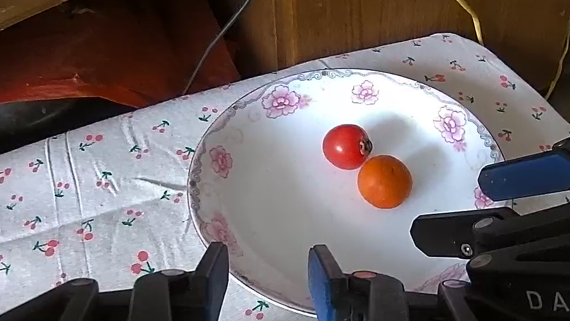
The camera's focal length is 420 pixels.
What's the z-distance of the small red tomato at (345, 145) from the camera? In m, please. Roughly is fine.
The small red tomato at (345, 145) sits about 0.25 m away.
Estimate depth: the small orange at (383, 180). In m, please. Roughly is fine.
That's 0.22 m.
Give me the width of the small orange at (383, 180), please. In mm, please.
I'd say 31 mm.
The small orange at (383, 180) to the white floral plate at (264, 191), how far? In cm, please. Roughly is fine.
They're about 7 cm apart.
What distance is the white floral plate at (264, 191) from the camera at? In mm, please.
Around 252 mm.
